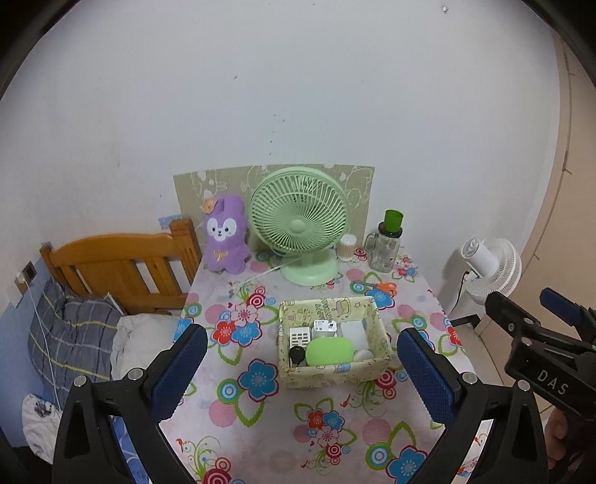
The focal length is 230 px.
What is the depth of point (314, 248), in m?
0.518
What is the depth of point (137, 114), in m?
0.425
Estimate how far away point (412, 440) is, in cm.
29.1
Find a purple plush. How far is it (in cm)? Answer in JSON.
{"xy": [226, 224], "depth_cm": 60.9}
